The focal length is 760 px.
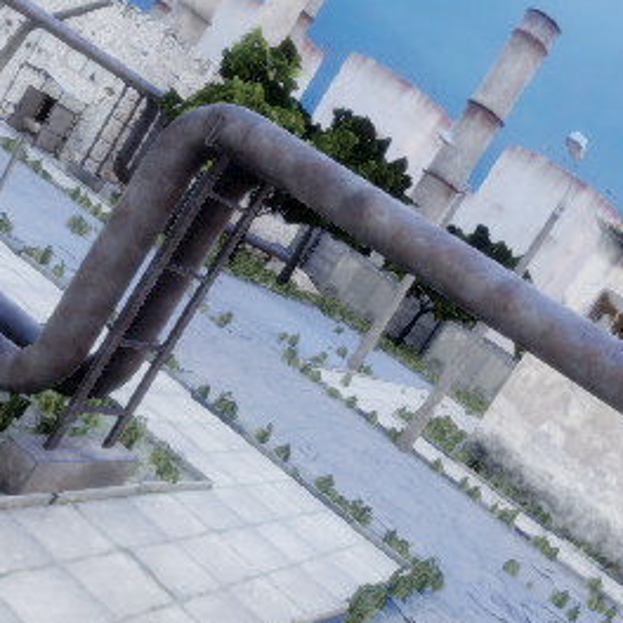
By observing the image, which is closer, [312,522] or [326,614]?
[326,614]

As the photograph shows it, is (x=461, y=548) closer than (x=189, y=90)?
Yes

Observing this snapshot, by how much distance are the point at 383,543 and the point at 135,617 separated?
22.1 feet

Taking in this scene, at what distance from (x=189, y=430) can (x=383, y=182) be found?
97.0 feet

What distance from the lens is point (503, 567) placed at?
17.1m

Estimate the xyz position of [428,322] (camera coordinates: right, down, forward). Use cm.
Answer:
(841, 90, 5214)

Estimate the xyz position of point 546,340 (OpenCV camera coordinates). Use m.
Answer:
(2.27, 0.30, 6.95)

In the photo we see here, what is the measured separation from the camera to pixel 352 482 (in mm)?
17290

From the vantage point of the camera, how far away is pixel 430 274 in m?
7.64

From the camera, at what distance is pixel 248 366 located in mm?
22064

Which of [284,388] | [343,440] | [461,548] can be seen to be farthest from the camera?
[284,388]

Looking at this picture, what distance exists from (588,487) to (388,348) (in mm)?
20784

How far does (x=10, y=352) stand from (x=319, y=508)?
22.4ft

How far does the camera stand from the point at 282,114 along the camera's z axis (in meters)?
34.3

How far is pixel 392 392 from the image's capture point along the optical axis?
32047 mm

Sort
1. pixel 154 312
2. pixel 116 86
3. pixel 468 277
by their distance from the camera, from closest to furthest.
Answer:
pixel 468 277 < pixel 154 312 < pixel 116 86

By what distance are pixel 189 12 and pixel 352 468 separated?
5198 centimetres

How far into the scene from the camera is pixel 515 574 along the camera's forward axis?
1703 cm

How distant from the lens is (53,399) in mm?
12145

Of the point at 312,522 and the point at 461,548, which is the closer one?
the point at 312,522

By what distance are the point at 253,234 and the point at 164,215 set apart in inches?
1542

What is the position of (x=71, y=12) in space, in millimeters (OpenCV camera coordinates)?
(-8775, -11211, 31860)

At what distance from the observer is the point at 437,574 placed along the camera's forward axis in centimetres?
1374
